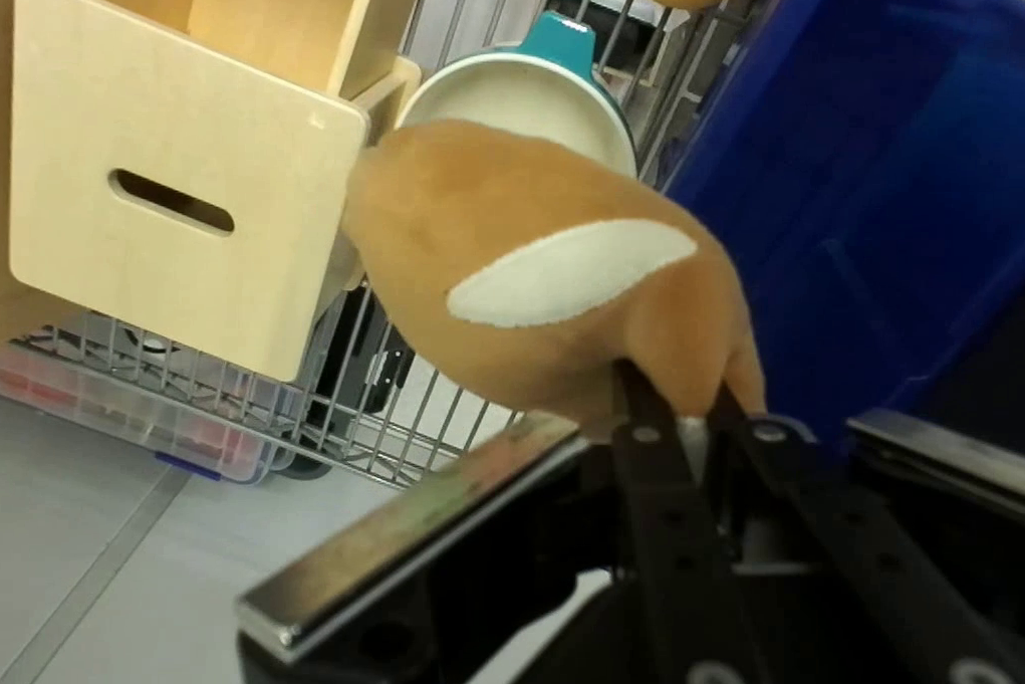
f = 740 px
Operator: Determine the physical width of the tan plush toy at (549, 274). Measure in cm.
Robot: 5.8 centimeters
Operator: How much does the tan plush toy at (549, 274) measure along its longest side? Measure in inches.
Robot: 4.0 inches
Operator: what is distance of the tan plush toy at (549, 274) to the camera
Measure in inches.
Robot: 6.0 inches
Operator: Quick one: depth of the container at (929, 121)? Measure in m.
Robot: 0.373 meters
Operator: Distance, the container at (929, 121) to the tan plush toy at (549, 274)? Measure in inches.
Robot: 12.2 inches
